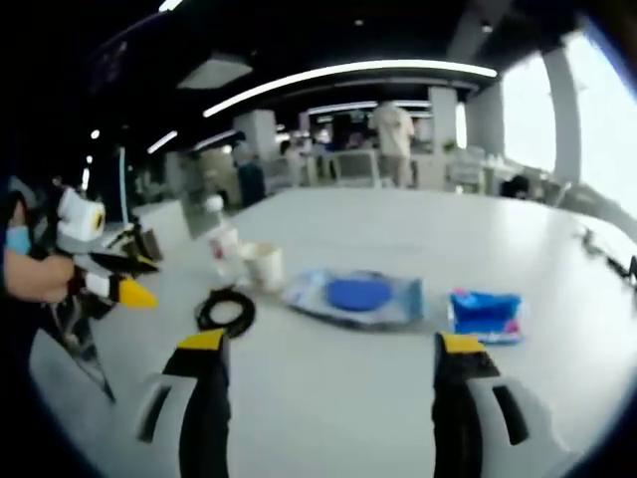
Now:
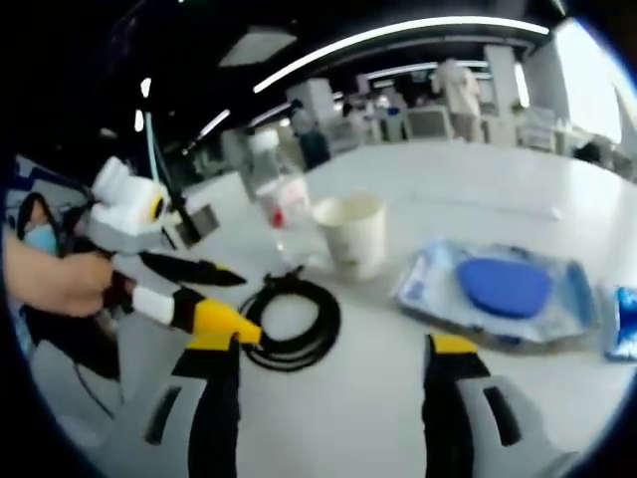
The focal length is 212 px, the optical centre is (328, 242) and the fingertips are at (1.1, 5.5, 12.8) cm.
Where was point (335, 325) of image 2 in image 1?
[251, 317]
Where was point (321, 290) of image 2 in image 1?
[245, 297]
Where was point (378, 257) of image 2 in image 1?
[276, 277]
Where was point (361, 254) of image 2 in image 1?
[266, 275]
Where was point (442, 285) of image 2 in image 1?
[315, 294]
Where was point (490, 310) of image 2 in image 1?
[342, 307]
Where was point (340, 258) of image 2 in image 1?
[256, 278]
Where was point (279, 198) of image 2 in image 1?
[221, 241]
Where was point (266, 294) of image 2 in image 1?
[211, 301]
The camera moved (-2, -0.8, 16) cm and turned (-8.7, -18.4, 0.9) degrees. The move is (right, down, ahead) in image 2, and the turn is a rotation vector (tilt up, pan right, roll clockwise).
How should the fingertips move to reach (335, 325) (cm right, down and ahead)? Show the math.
Match in image 1: (251, 317)
Lens distortion: too large to triangulate
Depth ~ 18.2 cm
Right of the camera ~ 0.6 cm
Down from the camera ~ 7.6 cm
Offset = (right, down, depth) - fingertips = (0.6, 7.6, 18.2) - (1.1, 5.5, 12.8) = (-0.5, 2.1, 5.4) cm
Is that point where the fingertips would close? no
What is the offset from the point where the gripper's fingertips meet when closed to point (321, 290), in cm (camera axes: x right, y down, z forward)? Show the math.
Match in image 1: (245, 297)
Lens distortion: too large to triangulate
Depth ~ 21.7 cm
Right of the camera = (x - centre x) * depth / focal length = (321 - 328) * 21.7 / 212 = -0.7 cm
Down from the camera = (y - centre y) * depth / focal length = (290 - 242) * 21.7 / 212 = 4.9 cm
Offset = (right, down, depth) - fingertips = (-0.7, 4.9, 21.7) - (1.1, 5.5, 12.8) = (-1.8, -0.6, 8.9) cm
Is that point where the fingertips would close? no
